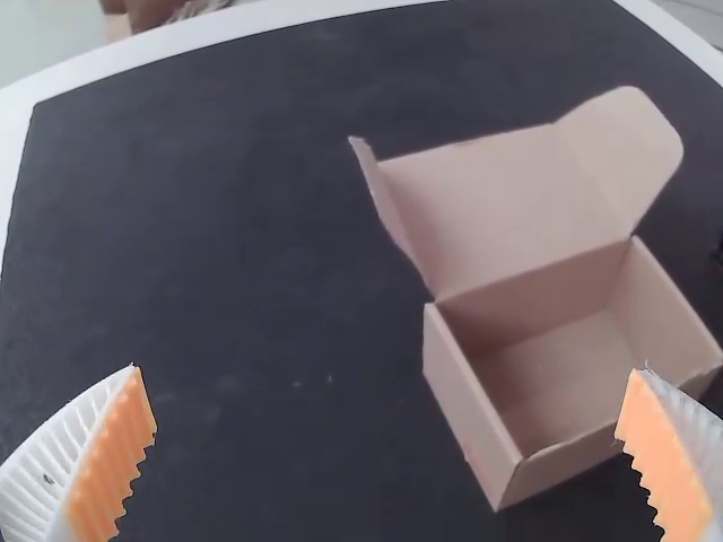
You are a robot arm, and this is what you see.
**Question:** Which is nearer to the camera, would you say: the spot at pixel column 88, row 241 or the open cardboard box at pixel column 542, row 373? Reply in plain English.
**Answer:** Going with the open cardboard box at pixel column 542, row 373.

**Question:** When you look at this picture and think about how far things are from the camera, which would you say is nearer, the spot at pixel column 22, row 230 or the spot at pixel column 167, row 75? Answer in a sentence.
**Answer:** That would be the spot at pixel column 22, row 230.

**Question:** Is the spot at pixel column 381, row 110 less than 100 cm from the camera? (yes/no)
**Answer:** Yes.

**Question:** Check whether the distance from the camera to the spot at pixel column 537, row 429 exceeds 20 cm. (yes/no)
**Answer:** Yes.

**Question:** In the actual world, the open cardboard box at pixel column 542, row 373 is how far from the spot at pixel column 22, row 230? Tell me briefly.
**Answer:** Around 56.6 cm, point to point.

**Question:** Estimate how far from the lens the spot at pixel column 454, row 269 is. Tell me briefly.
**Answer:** Depth: 41.4 cm.

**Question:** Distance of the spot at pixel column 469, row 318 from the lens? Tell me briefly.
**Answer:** 43.1 cm.

